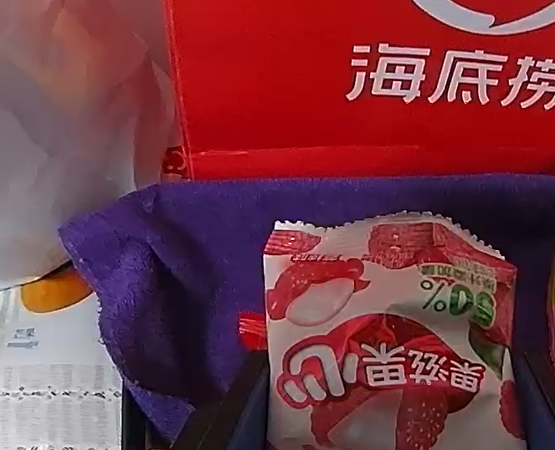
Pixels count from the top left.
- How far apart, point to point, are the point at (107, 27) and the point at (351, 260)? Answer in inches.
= 6.1
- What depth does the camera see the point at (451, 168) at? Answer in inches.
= 9.0
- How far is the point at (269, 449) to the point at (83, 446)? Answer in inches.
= 4.8
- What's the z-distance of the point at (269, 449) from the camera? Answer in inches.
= 4.0
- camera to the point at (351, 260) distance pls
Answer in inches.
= 4.6
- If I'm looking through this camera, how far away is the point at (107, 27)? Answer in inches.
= 8.0
